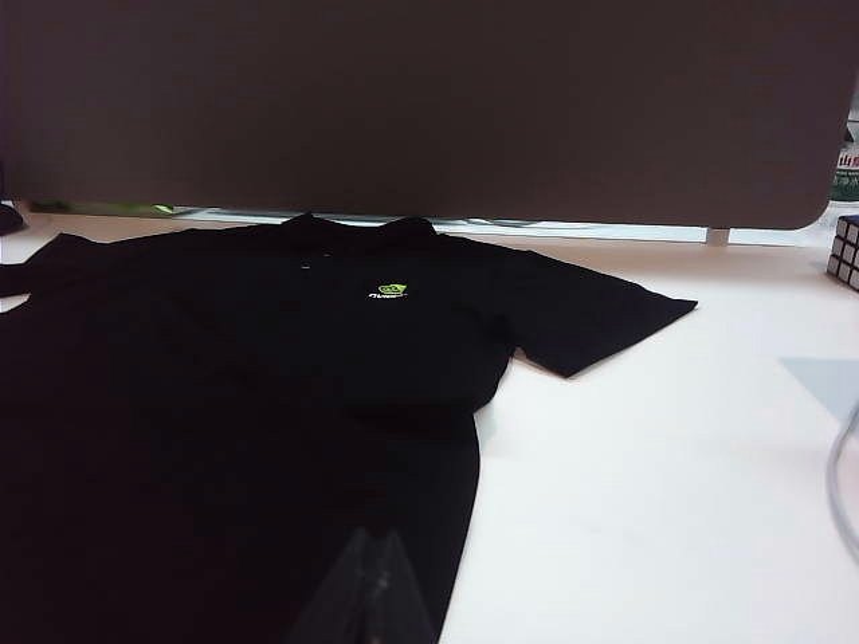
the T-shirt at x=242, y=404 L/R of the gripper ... left
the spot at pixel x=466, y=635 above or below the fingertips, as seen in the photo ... below
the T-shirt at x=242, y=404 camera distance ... 41.9 centimeters
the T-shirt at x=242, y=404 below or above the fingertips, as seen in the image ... above
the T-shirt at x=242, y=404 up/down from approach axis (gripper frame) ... 18.6 centimeters down
